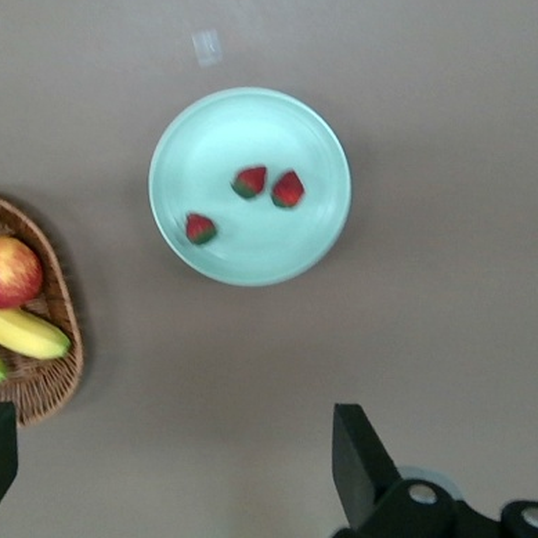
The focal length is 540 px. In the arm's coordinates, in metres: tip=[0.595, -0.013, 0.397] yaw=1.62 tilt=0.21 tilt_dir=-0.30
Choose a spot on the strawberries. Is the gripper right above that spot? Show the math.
Strawberries: pixel (249, 181)
Going straight down, the gripper lands at: (227, 163)
Offset right in the image ≈ 0.021 m
Offset up in the image ≈ -0.014 m
Image right, in the arm's axes = (cos(yaw), sin(yaw)) = (cos(1.62), sin(1.62)) = (-0.049, 0.999)
Image up, in the arm's axes = (-sin(yaw), cos(yaw)) = (-0.999, -0.049)
Move = offset right × image right + offset up × image up = 0.021 × (-0.049, 0.999) + (-0.014) × (-0.999, -0.049) = (0.013, 0.022) m
Goal = tip + move = (0.595, -0.013) + (0.013, 0.022) = (0.608, 0.009) m
Length of the move = √(0.013² + 0.022²) = 0.026 m
Lined up (within 0.02 m)? 0.026 ≥ 0.02, so no
